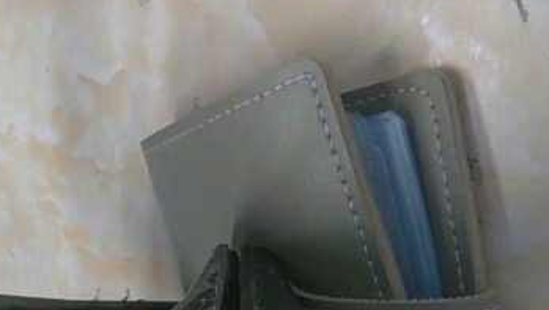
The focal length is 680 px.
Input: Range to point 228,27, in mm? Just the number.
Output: 164
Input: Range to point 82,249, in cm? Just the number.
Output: 23.5
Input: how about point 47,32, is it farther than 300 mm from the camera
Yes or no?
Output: no
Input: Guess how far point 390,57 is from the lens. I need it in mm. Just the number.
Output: 134
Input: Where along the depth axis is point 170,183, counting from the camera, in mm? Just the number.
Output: 160
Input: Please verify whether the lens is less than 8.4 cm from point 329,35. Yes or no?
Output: no
